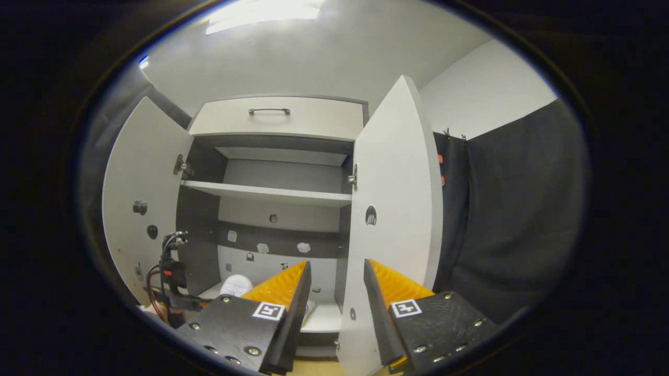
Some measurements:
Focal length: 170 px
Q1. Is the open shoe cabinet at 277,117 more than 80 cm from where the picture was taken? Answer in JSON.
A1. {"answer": false}

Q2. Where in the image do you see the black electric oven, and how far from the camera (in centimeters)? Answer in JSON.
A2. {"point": null, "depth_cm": null}

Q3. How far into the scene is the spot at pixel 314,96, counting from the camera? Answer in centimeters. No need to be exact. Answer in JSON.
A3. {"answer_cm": 41}

